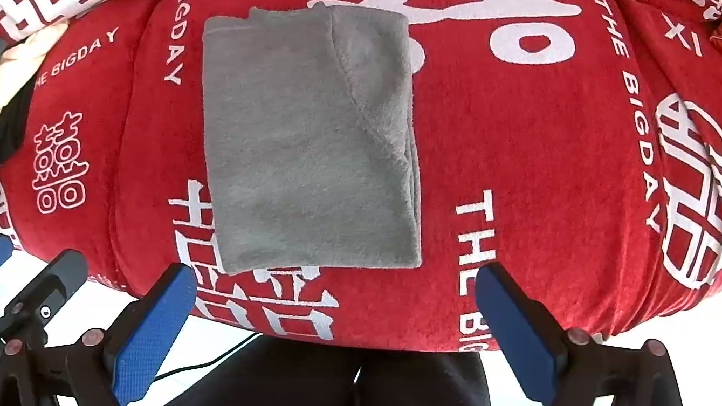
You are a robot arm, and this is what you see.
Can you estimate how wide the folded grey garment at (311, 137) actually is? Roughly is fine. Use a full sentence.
The folded grey garment at (311, 137) measures 21 centimetres across.
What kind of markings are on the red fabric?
It has white English lettering and Chinese-style characters on it.
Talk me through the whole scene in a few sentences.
A folded grey cloth lies on a plush red fabric surface printed with white lettering and characters. Dark gripper jaws with blue pads come in from the bottom corners. Something black and a thin dark cable are visible at the bottom, against a bright white background.
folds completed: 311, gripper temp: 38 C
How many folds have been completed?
311 folds have been completed.
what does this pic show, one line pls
A gripper's view of a folded grey cloth resting on red fabric with white print.
